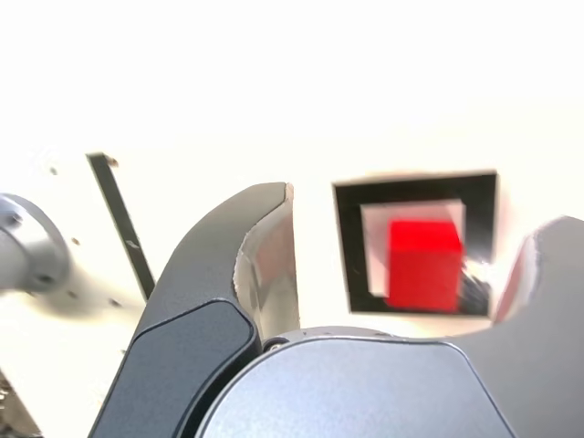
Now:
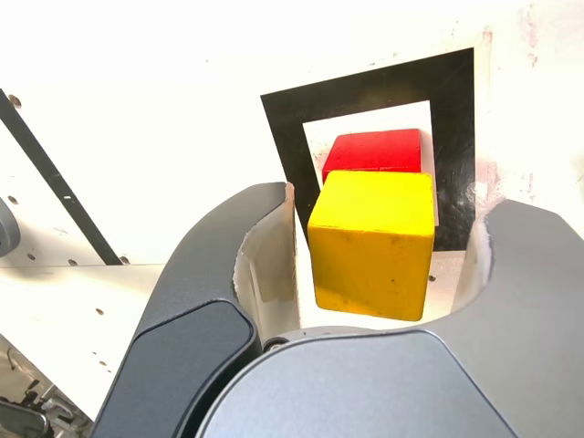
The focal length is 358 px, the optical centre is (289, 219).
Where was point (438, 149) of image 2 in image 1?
[466, 236]
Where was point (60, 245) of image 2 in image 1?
[108, 288]
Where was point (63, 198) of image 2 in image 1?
[125, 242]
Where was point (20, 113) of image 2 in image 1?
[113, 173]
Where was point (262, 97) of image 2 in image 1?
[333, 184]
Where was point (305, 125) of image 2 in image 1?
[361, 206]
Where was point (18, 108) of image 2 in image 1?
[115, 167]
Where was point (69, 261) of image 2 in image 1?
[112, 302]
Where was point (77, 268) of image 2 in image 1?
[118, 310]
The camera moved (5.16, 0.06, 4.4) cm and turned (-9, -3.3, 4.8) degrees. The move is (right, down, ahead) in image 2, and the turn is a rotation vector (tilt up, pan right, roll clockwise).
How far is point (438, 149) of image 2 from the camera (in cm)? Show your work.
In image 1: (466, 236)
Lens distortion: small
With the camera's turn undone = (466, 236) rotated by (9, 3.3, -4.8) degrees = (493, 163)
Disparity in x = 493 − 438 = 55 px
Pixels from centre = 493 − 289 = 204 px
Depth = (focal length × move right − pixels from centre × move ahead) ÷ disparity = (358 × 5.16 − 204 × 4.4) ÷ 55 = (1847.28 − 897.6) ÷ 55 = 949.68 ÷ 55 = 17.3 cm
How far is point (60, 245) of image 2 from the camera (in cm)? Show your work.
In image 1: (108, 288)
Lens distortion: small
With the camera's turn undone = (108, 288) rotated by (9, 3.3, -4.8) degrees = (140, 243)
Disparity in x = 140 − 60 = 80 px
Pixels from centre = 140 − 289 = -149 px
Depth = (focal length × move right − pixels from centre × move ahead) ÷ disparity = (358 × 5.16 − (-149) × 4.4) ÷ 80 = (1847.28 − (-655.6)) ÷ 80 = 2502.88 ÷ 80 = 31.3 cm
